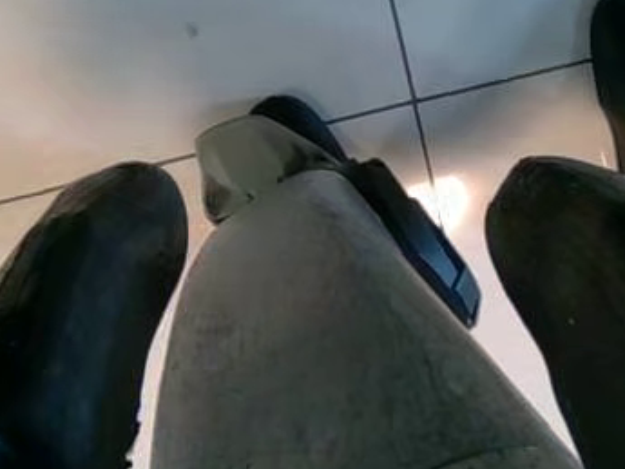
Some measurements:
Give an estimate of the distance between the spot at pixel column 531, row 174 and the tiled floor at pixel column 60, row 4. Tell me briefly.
Roughly 559 millimetres.
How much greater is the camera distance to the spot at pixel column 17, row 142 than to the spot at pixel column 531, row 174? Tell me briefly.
Roughly 502 millimetres farther from the camera.
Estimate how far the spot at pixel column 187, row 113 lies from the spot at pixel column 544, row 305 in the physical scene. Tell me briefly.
They're about 541 millimetres apart.
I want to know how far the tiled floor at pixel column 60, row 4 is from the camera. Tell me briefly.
Close to 575 millimetres.
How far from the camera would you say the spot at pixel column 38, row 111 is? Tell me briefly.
The camera is 595 millimetres from the spot at pixel column 38, row 111.
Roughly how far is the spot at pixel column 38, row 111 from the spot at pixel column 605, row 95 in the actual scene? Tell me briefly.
About 468 millimetres, straight-line.
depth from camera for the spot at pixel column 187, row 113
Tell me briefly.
605 millimetres from the camera.
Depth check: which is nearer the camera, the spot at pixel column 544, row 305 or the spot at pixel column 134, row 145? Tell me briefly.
Looks like the spot at pixel column 544, row 305.
